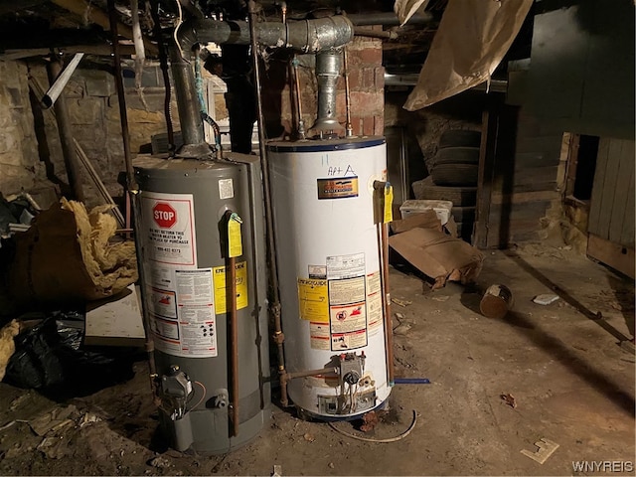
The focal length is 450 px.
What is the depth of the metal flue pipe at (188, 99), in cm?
155.3
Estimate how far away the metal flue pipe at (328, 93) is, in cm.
176.5
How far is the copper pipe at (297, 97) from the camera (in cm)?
186.9
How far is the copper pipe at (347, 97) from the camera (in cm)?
185.1
